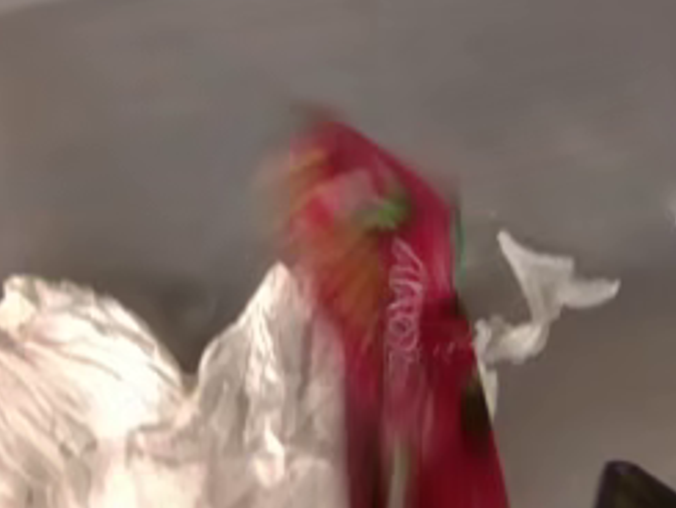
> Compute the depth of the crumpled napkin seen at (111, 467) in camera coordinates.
It's 18.9 centimeters away.
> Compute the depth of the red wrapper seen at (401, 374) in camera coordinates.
It's 18.7 centimeters away.
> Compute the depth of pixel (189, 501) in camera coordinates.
It's 18.4 centimeters away.
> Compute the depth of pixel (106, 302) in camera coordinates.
It's 20.0 centimeters away.
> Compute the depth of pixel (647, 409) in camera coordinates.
It's 22.5 centimeters away.
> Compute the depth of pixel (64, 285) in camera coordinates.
It's 20.3 centimeters away.
